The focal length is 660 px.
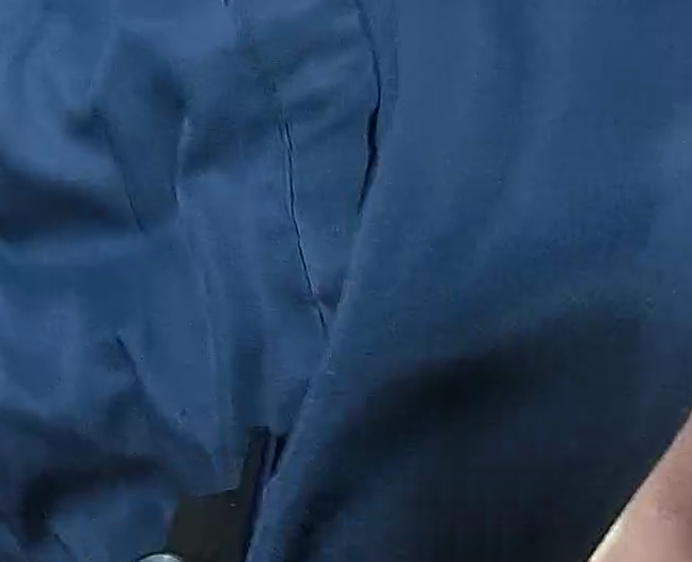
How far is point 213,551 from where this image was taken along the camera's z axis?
8.6cm

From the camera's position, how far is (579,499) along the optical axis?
77mm

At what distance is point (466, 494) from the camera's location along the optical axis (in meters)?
0.076

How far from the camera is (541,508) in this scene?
76 millimetres
